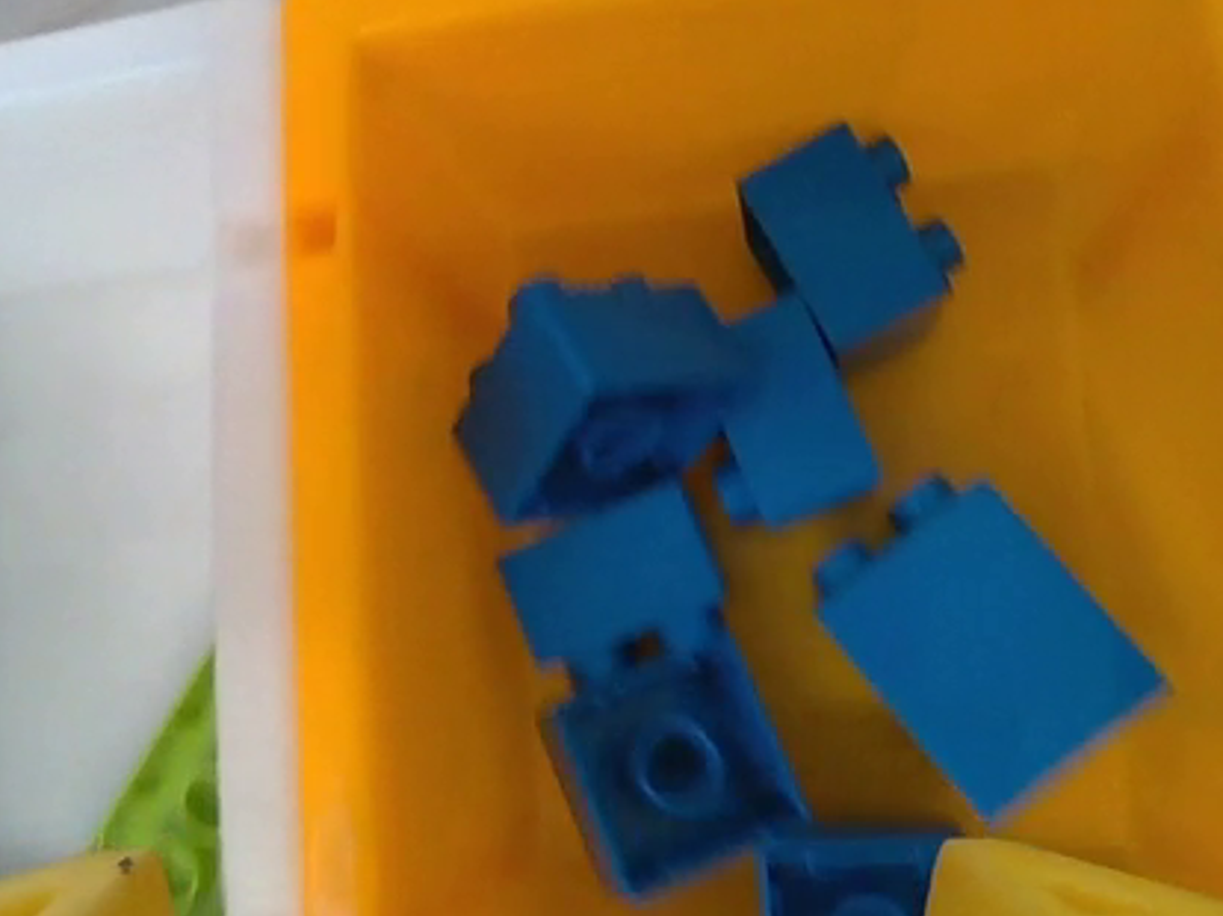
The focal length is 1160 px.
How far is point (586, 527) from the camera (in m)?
0.179
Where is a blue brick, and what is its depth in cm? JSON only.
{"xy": [604, 391], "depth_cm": 15.4}
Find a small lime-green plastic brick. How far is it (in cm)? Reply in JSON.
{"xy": [163, 814], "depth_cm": 21.6}
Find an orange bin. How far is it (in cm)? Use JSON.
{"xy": [1088, 51], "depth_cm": 16.0}
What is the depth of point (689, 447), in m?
0.178
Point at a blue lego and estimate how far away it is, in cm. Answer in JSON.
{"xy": [976, 636], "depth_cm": 16.4}
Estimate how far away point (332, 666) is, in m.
0.141
